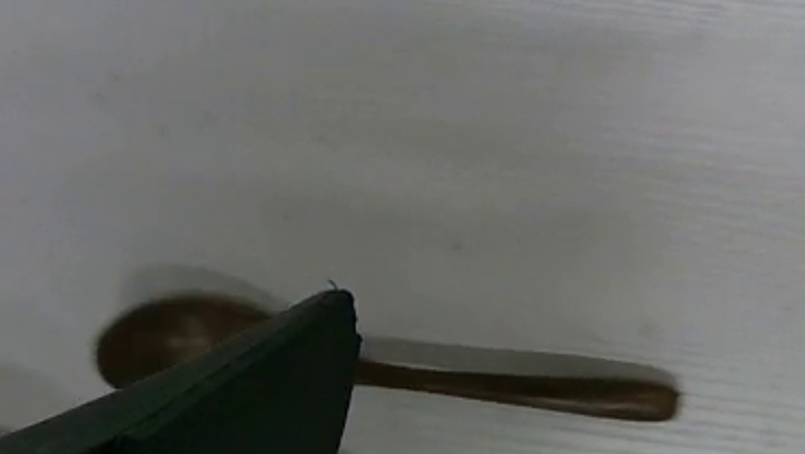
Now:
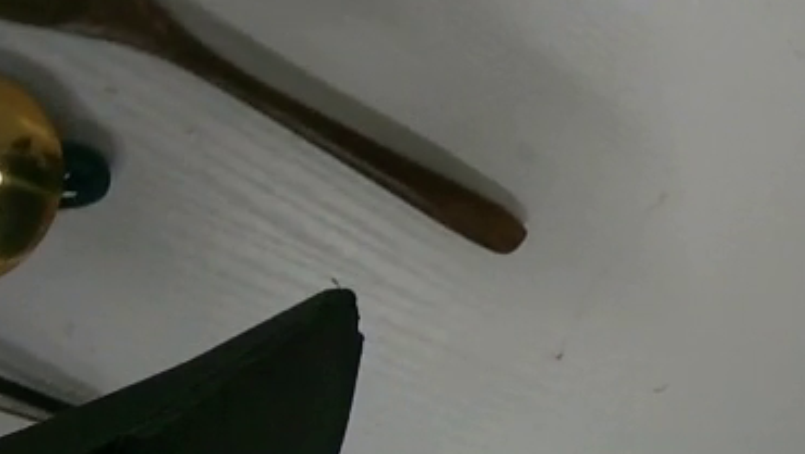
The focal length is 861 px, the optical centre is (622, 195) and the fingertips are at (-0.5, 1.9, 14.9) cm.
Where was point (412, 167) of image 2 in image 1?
[556, 381]
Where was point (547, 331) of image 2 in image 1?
out of view
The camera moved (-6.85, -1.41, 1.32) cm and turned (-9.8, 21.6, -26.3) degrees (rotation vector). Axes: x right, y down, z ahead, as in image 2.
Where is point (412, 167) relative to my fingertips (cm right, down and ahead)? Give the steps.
Same point in image 1: (556, 381)
Lens distortion: small
With the camera's turn undone = (556, 381) rotated by (9.8, -21.6, 26.3) degrees = (166, 115)
Shift in x = 166 - 412 = -246 px
Pixels from centre = 166 - 622 = -456 px
Depth = (focal length * move right - pixels from centre * move ahead) / shift = (861 * (-6.85) - (-456) * 1.32) / (-246) = (-5897.85 - (-601.92)) / (-246) = -5295.93 / (-246) = 21.5 cm
Right of the camera = (x - centre x) * depth / focal length = (412 - 622) * 21.5 / 861 = -5.2 cm
Down from the camera = (y - centre y) * depth / focal length = (167 - 195) * 21.5 / 861 = -0.7 cm
From the fingertips = (right, down, depth) - fingertips = (-5.2, -0.7, 21.5) - (-0.5, 1.9, 14.9) = (-4.7, -2.6, 6.6) cm
Between the fingers? no
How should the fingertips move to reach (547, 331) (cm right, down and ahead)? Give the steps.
Same point in image 1: out of view, so can't triangulate
Depth by eye ~ 25.4 cm
Right of the camera = (x - centre x) * depth / focal length = (547 - 622) * 25.4 / 861 = -2.2 cm
Down from the camera = (y - centre y) * depth / focal length = (331 - 195) * 25.4 / 861 = 4.0 cm
From the fingertips = (right, down, depth) - fingertips = (-2.2, 4.0, 25.4) - (-0.5, 1.9, 14.9) = (-1.7, 2.1, 10.5) cm
Between the fingers? no
